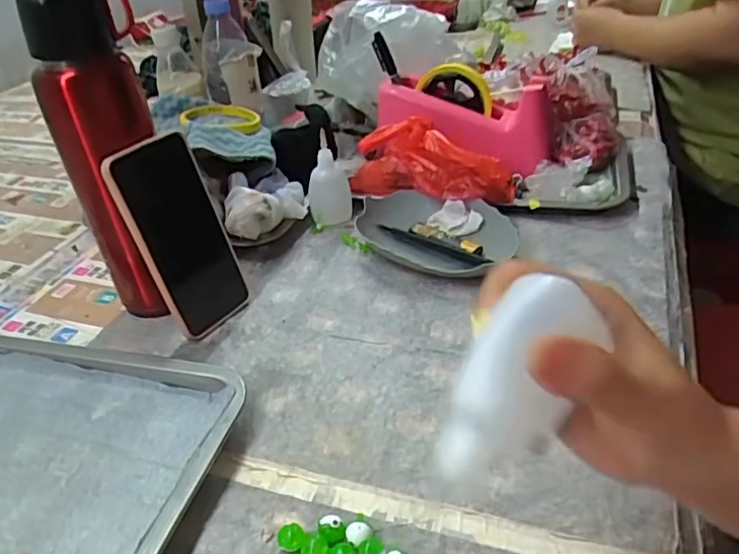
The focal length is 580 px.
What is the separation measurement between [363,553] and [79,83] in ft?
1.243

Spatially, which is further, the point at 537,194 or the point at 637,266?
the point at 537,194

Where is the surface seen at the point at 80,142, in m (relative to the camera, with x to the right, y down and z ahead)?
(-0.223, -0.103, 0.446)

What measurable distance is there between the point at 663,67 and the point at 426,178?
1.981 ft

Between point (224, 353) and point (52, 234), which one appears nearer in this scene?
point (224, 353)

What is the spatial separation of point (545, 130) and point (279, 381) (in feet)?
1.387

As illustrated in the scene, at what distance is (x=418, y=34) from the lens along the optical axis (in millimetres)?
683

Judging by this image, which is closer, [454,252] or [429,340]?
[429,340]

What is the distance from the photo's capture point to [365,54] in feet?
2.171

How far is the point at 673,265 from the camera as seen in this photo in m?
0.532

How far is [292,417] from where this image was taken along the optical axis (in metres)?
0.412

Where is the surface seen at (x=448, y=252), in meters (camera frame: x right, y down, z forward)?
(0.074, -0.022, 0.556)

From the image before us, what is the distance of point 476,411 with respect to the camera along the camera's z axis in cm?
19.6

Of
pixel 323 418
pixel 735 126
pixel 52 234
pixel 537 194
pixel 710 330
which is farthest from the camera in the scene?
pixel 735 126

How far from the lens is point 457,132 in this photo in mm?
651

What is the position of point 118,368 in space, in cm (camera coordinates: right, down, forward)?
(-19.7, 7.2, 44.2)

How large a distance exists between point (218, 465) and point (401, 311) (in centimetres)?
20.4

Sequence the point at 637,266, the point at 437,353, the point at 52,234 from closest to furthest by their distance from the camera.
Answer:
the point at 437,353 < the point at 637,266 < the point at 52,234

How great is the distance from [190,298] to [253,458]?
0.290 metres

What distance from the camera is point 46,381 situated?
0.456m

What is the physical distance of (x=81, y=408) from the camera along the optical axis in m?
0.429

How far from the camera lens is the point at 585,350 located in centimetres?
19.3

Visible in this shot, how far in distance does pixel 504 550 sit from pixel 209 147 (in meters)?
0.456
